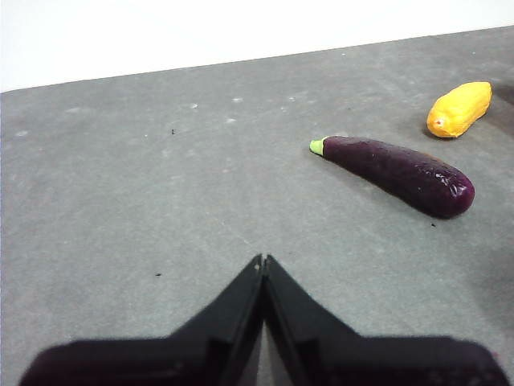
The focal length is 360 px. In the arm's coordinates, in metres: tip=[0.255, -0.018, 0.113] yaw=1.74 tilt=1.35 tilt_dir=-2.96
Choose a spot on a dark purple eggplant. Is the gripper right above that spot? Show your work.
Dark purple eggplant: at (398, 173)
Going straight down, the gripper lands: below the image
Gap right in the image ~ 0.111 m
Gap up in the image ~ 0.173 m
Image right, in the arm's axes = (cos(yaw), sin(yaw)) = (cos(1.74), sin(1.74)) = (-0.168, 0.986)
Image up, in the arm's axes = (-sin(yaw), cos(yaw)) = (-0.986, -0.168)
Move = gap right * image right + gap up * image up = 0.111 * (-0.168, 0.986) + 0.173 * (-0.986, -0.168) = (-0.189, 0.080) m
Goal = tip + move = (0.255, -0.018) + (-0.189, 0.080) = (0.066, 0.062) m
Distance to move = sqrt((-0.189)**2 + 0.080**2) = 0.205 m
Lined up (within 0.02 m)? 0.205 >= 0.02, so no
